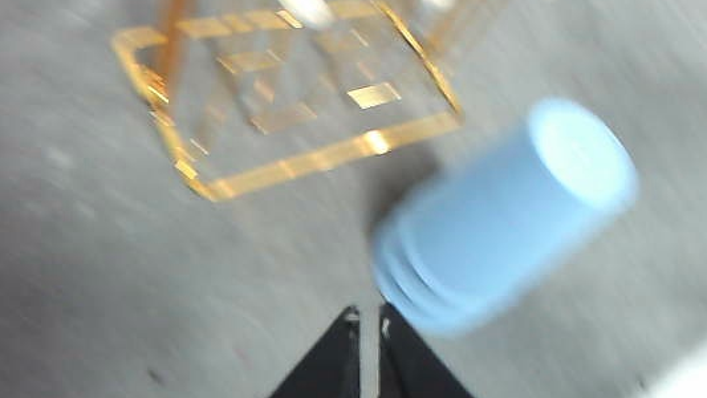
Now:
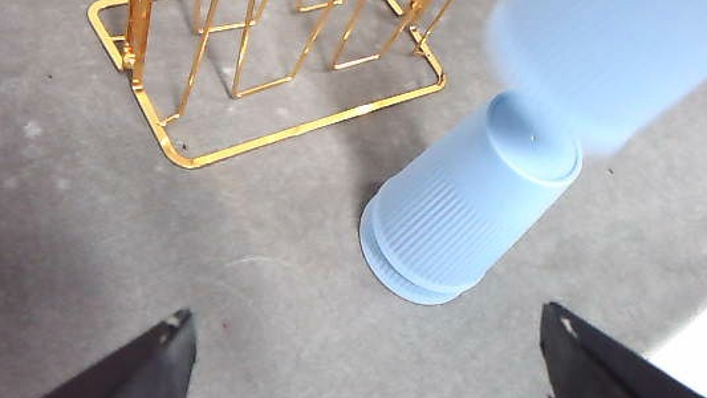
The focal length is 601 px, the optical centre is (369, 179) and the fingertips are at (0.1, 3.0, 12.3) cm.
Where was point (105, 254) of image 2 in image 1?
[128, 280]
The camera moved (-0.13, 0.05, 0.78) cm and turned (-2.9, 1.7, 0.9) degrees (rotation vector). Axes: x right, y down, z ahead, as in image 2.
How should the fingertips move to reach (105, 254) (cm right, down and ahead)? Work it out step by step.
Same point in image 1: (128, 280)
Lens distortion: small
With the camera's turn undone = (128, 280) rotated by (2.9, -1.7, -0.9) degrees = (110, 254)
Parallax in x = 110 - 105 = 5 px, too small to triangulate
Depth ≈ 31.3 cm
Right of the camera = (x - centre x) * depth / focal length = (105 - 369) * 31.3 / 601 = -13.7 cm
Down from the camera = (y - centre y) * depth / focal length = (254 - 179) * 31.3 / 601 = 3.9 cm
From the fingertips = (right, down, depth) - fingertips = (-13.7, 3.9, 31.3) - (0.1, 3.0, 12.3) = (-13.8, 0.9, 19.0) cm
Between the fingers? no
